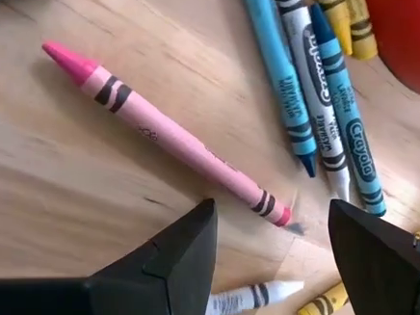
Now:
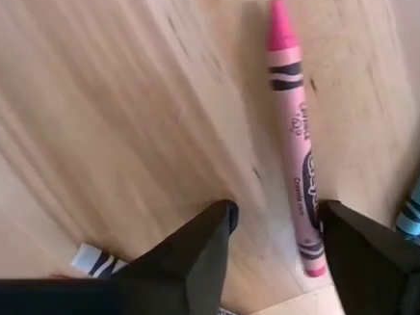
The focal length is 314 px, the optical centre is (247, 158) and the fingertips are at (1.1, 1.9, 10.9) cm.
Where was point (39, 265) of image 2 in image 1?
out of view
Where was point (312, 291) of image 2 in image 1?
[294, 240]
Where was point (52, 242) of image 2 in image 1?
out of view
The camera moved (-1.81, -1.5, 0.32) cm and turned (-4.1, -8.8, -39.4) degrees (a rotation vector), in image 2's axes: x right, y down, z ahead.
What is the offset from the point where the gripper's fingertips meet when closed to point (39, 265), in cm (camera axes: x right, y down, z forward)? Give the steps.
Match in image 1: out of view, so can't triangulate
Estimated depth ≈ 11.5 cm
Right of the camera ≈ -7.8 cm
Down from the camera ≈ 4.0 cm
From the fingertips = (right, down, depth) − fingertips = (-7.8, 4.0, 11.5) − (1.1, 1.9, 10.9) = (-8.9, 2.1, 0.6) cm
Between the fingers? no
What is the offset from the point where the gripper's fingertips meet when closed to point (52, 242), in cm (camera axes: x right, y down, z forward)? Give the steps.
Match in image 1: out of view, so can't triangulate
Estimated depth ≈ 11.1 cm
Right of the camera = (x − centre x) × depth / focal length = (52 − 247) × 11.1 / 314 = -6.9 cm
Down from the camera = (y − centre y) × depth / focal length = (242 − 158) × 11.1 / 314 = 3.0 cm
From the fingertips = (right, down, depth) − fingertips = (-6.9, 3.0, 11.1) − (1.1, 1.9, 10.9) = (-8.0, 1.1, 0.2) cm
Between the fingers? no
